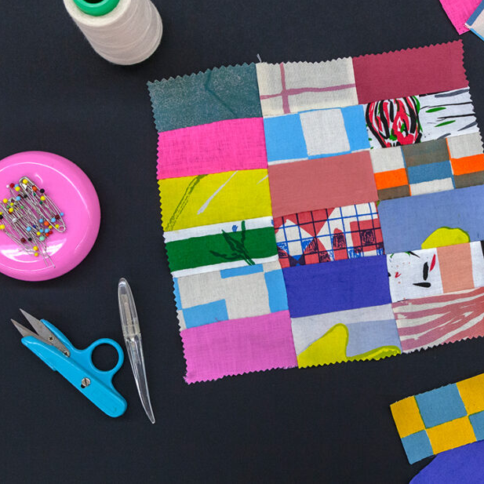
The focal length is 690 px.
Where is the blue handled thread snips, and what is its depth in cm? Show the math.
Pixel: (74, 363)
Edge pixels: (19, 310), (127, 405)
Span in pixels = sqrt((127 - 19)^2 + (405 - 310)^2) = 144 px
Real span ≈ 11.4 cm
Distance from the camera = focal length * real span / span in pixels = 690 * 11.4 / 144 = 54.6 cm
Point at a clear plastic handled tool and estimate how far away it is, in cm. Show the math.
Pixel: (134, 343)
Edge pixels: (121, 279), (154, 423)
Span in pixels = sqrt((154 - 121)^2 + (423 - 279)^2) = 148 px
Real span ≈ 11.8 cm
Distance from the camera = focal length * real span / span in pixels = 690 * 11.8 / 148 = 55.0 cm
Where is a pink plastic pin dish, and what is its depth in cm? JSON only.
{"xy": [34, 215], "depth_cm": 54.1}
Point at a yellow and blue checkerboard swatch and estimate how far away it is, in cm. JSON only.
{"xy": [457, 415], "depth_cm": 55.5}
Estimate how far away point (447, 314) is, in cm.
56.1
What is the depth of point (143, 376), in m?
0.547
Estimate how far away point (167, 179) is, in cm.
55.9
